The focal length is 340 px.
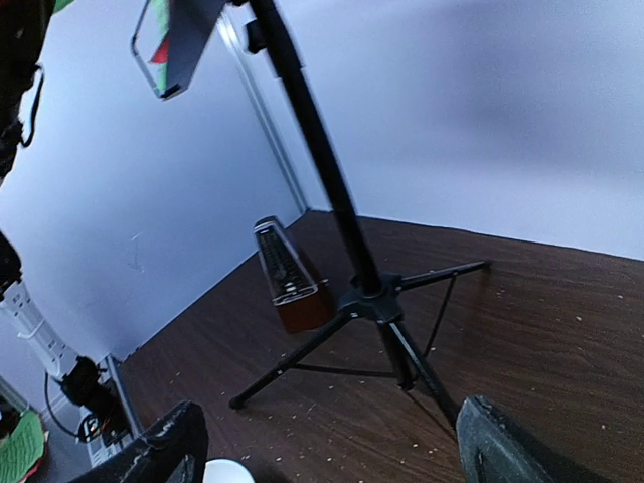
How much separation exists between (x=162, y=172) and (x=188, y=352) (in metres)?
0.439

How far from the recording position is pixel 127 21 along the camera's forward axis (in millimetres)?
626

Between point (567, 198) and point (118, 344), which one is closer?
point (567, 198)

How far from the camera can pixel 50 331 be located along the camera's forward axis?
461mm

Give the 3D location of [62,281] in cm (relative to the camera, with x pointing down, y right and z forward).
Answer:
(10.0, -62.6, 64.1)

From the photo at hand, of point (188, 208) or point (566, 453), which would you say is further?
point (188, 208)

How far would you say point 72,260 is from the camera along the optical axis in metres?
0.654

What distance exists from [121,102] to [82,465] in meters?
0.794

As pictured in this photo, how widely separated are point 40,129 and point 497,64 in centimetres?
91.8

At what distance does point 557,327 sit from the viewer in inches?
15.59

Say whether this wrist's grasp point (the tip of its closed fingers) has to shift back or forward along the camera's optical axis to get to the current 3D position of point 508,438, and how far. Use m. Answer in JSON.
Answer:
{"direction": "back", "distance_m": 0.029}

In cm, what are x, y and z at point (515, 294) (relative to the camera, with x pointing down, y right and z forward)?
(8.7, 29.9, 48.1)

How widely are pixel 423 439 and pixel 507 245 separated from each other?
394 mm

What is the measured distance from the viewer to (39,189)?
0.577m

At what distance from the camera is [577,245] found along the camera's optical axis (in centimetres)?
49.7

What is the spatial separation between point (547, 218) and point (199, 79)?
33.95 inches

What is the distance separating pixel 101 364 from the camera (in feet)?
2.314

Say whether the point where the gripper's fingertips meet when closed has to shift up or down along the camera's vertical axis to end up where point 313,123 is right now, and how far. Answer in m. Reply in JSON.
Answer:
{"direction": "up", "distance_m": 0.138}

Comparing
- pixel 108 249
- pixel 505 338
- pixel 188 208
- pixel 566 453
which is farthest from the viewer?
pixel 188 208

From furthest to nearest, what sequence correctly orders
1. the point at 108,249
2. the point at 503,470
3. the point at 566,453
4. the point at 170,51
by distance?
the point at 108,249, the point at 566,453, the point at 170,51, the point at 503,470

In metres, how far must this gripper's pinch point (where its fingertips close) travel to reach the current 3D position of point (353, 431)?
0.363

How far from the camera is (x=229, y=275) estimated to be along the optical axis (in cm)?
86.6

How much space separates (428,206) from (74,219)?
31.90 inches

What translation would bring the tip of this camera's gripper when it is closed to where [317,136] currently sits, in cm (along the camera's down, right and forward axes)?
(-12.9, -0.8, 14.9)

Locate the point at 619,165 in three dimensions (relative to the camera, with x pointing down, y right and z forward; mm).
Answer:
(-111, 444, 378)

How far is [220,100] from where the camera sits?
0.843 meters

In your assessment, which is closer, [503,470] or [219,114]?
[503,470]
